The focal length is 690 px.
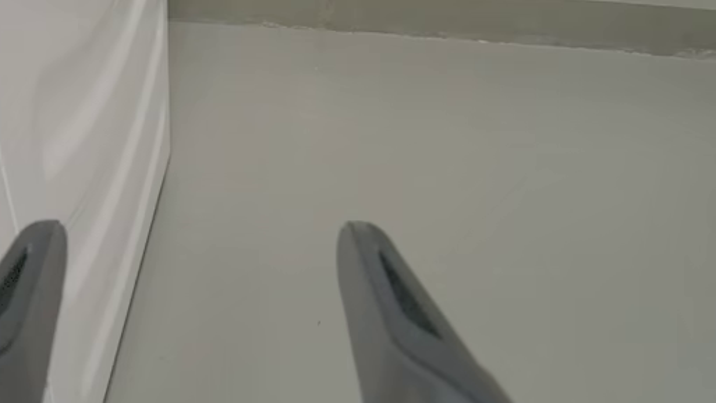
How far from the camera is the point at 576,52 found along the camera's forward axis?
1.110 meters

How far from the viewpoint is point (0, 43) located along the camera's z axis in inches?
9.42

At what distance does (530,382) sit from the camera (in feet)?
2.012

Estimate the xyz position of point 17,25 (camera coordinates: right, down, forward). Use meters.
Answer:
(-0.138, -0.073, 0.256)

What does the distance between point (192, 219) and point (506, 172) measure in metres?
0.366

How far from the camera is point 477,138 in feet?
2.930

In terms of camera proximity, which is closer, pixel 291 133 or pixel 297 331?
pixel 297 331

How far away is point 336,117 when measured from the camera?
2.918 feet

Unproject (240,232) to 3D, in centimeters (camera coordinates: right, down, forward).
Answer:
(-11.9, 3.2, 69.4)

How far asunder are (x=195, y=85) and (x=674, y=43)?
0.697 m

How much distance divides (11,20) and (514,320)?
529 mm

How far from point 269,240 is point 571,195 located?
0.344 metres

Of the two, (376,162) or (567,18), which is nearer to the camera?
(376,162)

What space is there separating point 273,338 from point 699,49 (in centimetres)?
83.3

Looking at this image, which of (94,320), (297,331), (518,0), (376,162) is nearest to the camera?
(94,320)

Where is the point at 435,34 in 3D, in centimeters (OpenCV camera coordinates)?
(11.1, -25.2, 108.7)

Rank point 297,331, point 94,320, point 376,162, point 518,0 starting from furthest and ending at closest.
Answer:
point 518,0
point 376,162
point 297,331
point 94,320

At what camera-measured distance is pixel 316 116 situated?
0.883 metres

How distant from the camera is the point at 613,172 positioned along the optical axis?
2.860 ft

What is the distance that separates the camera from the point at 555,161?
2.871 feet

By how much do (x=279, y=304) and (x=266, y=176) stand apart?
7.46 inches

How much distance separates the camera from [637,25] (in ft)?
3.602

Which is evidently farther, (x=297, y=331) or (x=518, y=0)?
(x=518, y=0)
